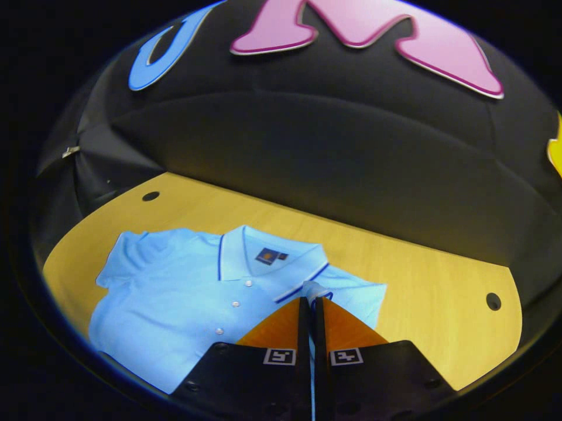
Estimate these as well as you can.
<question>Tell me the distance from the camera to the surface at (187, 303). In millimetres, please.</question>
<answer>183</answer>
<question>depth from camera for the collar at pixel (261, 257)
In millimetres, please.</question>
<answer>267</answer>
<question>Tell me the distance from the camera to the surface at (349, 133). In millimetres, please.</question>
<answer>206</answer>
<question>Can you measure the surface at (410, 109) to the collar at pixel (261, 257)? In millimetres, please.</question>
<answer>297</answer>
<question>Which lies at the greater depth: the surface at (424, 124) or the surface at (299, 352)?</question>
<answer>surface at (424, 124)</answer>
